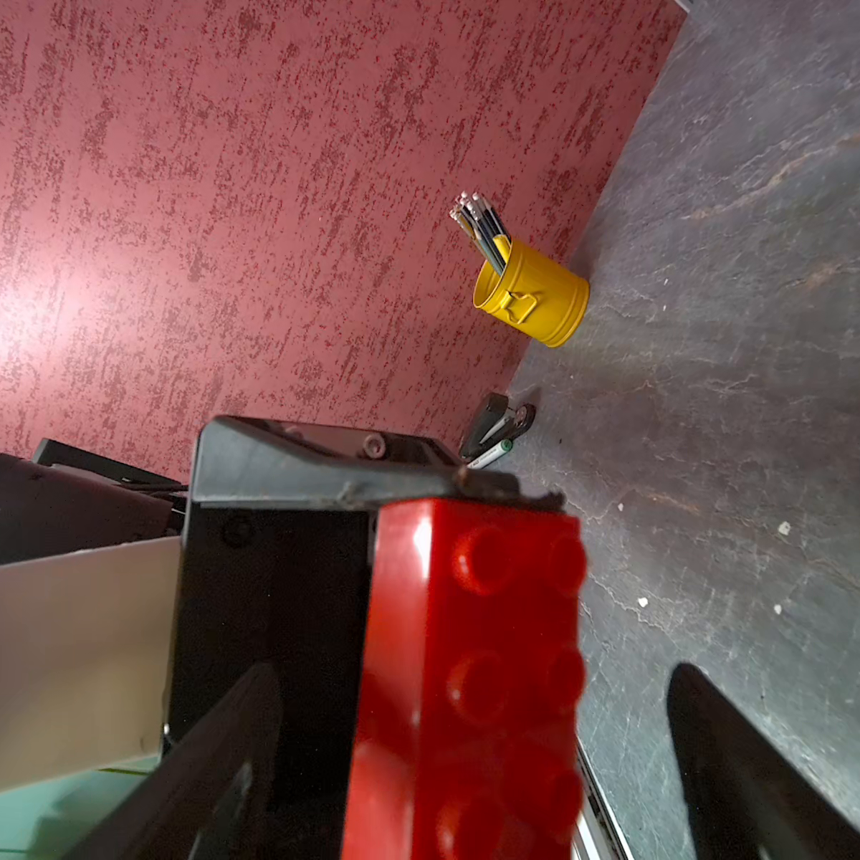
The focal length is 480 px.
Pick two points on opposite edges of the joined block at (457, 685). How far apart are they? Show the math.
True span ≈ 3.4 cm
Opposite edges: (362, 675), (578, 698)
Span in pixels = √((578 − 362)² + (698 − 675)²) = 217 px
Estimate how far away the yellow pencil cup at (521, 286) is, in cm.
59.2
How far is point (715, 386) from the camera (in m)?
0.370
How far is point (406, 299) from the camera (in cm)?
72.0
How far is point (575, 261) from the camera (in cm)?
66.1
